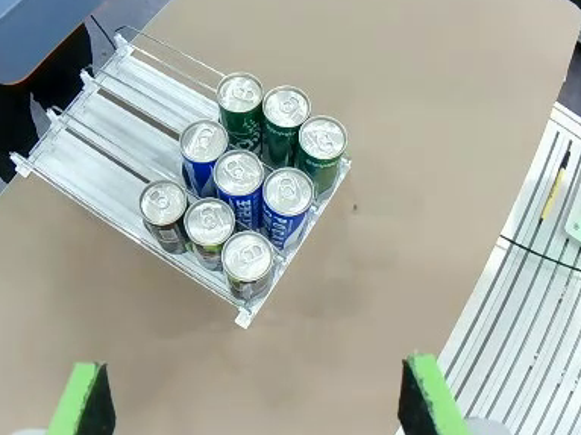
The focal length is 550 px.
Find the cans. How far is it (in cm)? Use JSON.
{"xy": [248, 188], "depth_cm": 54.7}
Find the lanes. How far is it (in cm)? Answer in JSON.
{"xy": [97, 122], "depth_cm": 72.7}
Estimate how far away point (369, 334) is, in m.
0.635
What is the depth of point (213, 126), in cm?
57.3
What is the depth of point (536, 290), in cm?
78.6
